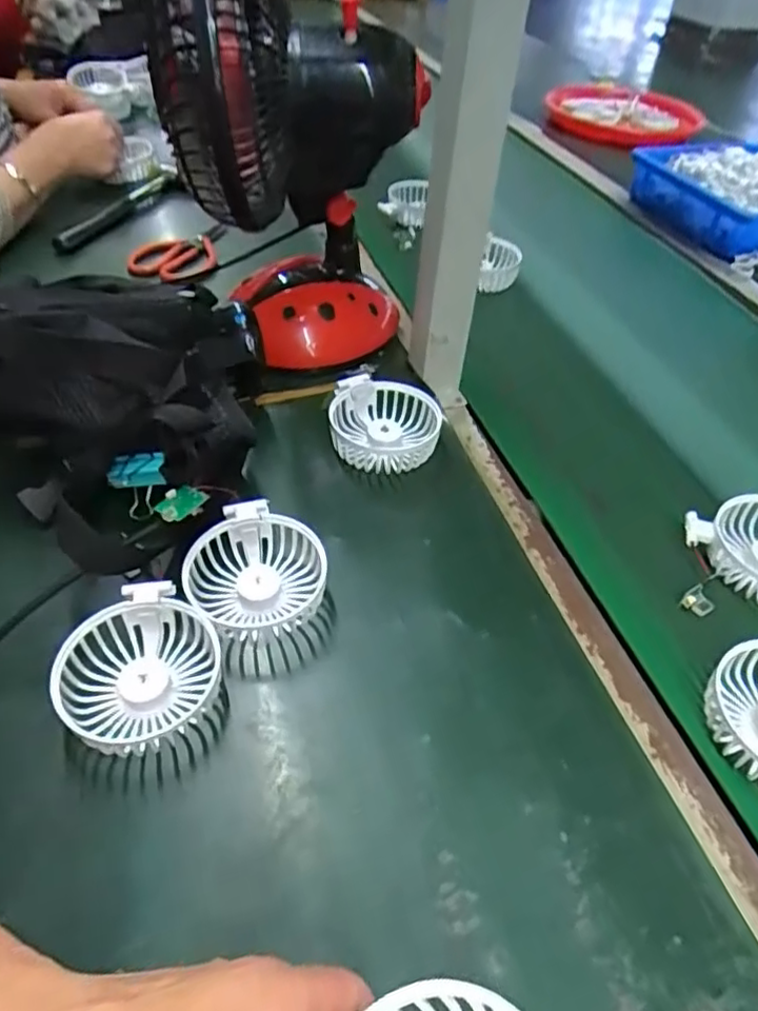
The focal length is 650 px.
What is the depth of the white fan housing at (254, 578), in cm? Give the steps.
Endpoints: (181, 570), (327, 570)
Physical span ≈ 9.6 cm
Span in pixels = 327 - 181 = 146 px
Depth = focal length * physical span / span in pixels = 650 * 9.6 / 146 = 42.7 cm
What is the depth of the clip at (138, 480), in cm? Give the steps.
Endpoints: (133, 454), (133, 516)
Physical span ≈ 4.4 cm
Span in pixels = 516 - 454 = 62 px
Depth = focal length * physical span / span in pixels = 650 * 4.4 / 62 = 46.1 cm
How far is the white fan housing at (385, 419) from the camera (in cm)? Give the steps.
Endpoints: (327, 420), (443, 420)
Physical span ≈ 9.5 cm
Span in pixels = 443 - 327 = 116 px
Depth = focal length * physical span / span in pixels = 650 * 9.5 / 116 = 53.2 cm
